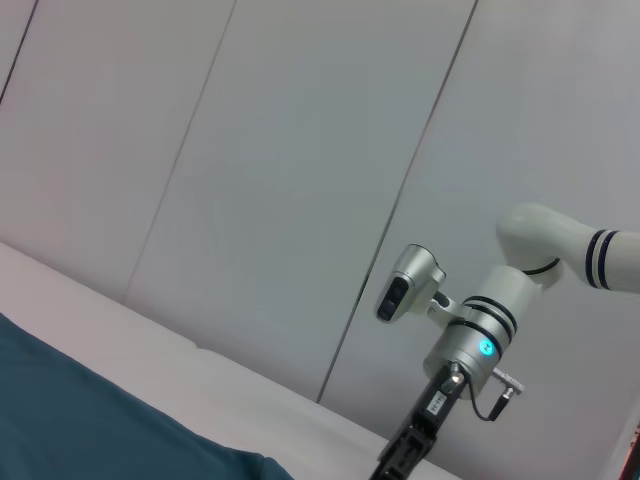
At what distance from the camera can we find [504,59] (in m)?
0.881

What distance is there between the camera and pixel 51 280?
3.338 ft

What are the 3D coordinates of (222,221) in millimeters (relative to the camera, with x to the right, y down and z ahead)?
(-151, -38, 1010)

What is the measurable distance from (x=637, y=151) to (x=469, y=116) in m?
0.225

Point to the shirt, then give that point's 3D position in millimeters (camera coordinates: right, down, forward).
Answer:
[81,421], at (-212, 162, 563)

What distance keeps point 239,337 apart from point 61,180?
447 mm

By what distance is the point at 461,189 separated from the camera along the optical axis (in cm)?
88.9

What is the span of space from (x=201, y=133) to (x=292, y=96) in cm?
17.0

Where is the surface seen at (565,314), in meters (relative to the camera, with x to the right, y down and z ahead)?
(0.343, 0.096, 0.838)

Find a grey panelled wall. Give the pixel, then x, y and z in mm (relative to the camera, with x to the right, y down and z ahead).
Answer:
(251, 150), at (-102, -154, 1000)

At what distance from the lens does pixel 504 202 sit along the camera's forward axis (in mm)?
869

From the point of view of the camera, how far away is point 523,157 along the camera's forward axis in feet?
2.836

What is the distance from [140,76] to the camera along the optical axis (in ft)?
3.519

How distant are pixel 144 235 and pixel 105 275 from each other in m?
0.103

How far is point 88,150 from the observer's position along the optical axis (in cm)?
109.8

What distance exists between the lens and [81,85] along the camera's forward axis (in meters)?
1.109

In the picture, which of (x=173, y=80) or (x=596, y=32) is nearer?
(x=596, y=32)

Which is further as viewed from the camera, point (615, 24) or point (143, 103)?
point (143, 103)
